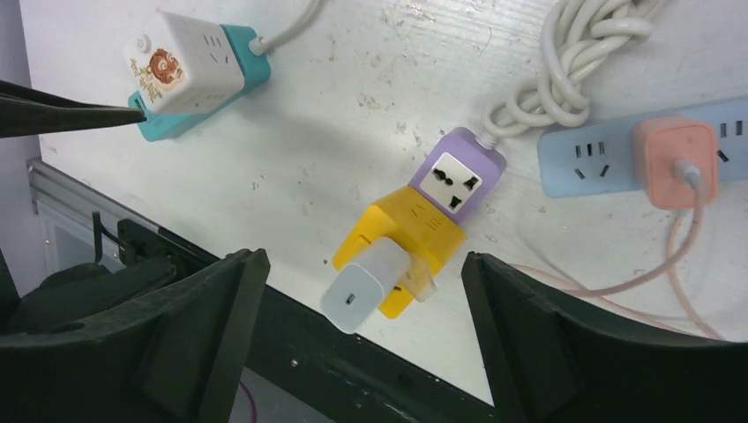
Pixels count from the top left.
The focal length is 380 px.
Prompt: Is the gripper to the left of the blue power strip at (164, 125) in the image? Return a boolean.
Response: false

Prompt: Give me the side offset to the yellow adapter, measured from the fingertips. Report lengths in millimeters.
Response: 22 millimetres right

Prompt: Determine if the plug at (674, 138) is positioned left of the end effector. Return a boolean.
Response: false

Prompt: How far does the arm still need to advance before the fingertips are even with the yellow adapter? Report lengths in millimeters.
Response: approx. 69 millimetres

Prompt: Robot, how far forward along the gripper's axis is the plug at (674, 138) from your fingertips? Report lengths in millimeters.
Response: approx. 60 millimetres

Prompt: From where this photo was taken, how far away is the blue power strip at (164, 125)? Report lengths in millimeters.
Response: approx. 373 millimetres

